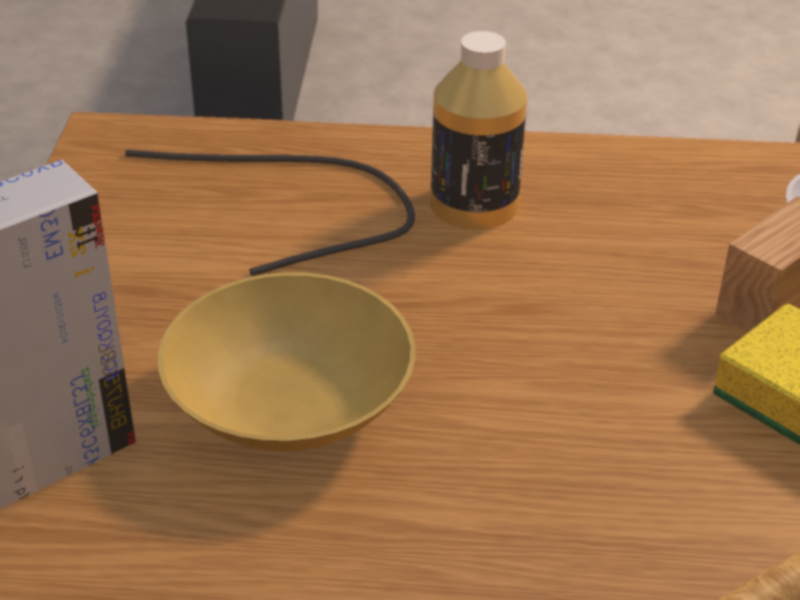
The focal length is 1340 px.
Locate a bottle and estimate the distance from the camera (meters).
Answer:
[478,137], 0.915 meters

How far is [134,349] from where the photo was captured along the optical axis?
0.856 metres

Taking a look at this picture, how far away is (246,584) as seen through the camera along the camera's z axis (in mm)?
709

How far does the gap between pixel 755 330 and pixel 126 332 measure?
398 mm

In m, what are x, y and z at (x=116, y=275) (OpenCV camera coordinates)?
(-0.193, -0.017, 0.916)

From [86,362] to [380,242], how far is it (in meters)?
0.276

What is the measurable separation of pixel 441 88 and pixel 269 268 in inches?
6.74

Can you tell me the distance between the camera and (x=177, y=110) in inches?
97.86

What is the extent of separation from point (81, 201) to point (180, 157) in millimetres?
355

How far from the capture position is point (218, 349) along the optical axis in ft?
2.733

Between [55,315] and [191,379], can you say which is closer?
[55,315]

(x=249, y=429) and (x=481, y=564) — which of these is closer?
(x=481, y=564)

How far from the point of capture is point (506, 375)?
841 millimetres

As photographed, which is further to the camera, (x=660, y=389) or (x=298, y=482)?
(x=660, y=389)

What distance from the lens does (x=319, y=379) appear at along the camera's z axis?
2.722 feet

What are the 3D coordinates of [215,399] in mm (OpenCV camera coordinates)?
(-111, 60, 809)

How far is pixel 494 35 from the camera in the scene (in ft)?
2.996

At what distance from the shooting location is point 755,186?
3.317ft
